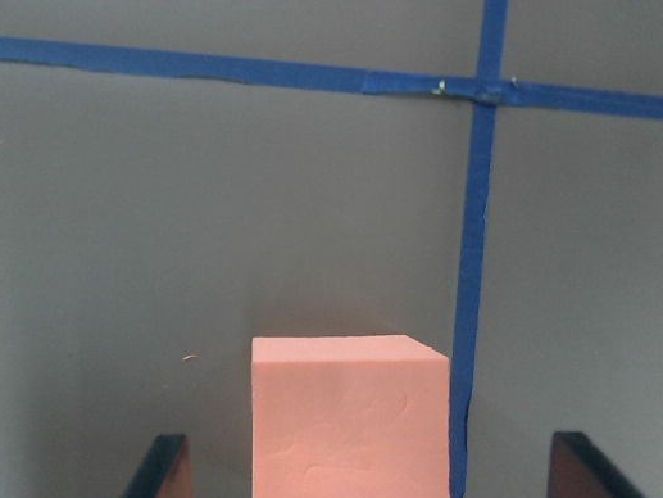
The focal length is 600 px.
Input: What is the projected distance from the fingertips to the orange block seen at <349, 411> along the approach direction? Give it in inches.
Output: 0.9 in
